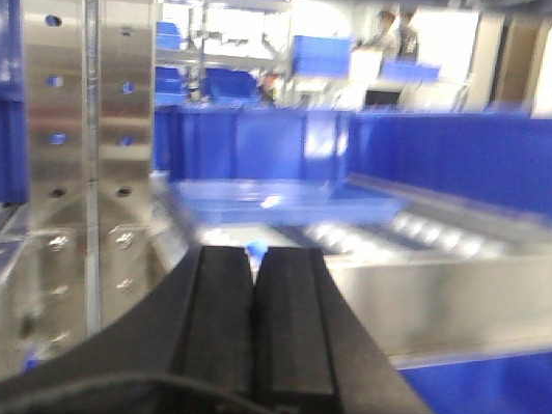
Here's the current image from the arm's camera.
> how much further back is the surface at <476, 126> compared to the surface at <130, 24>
Roughly 0.435 meters
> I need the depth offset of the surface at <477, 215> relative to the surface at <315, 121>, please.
Roughly -0.148 meters
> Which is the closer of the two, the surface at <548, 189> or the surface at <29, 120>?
The surface at <29, 120>
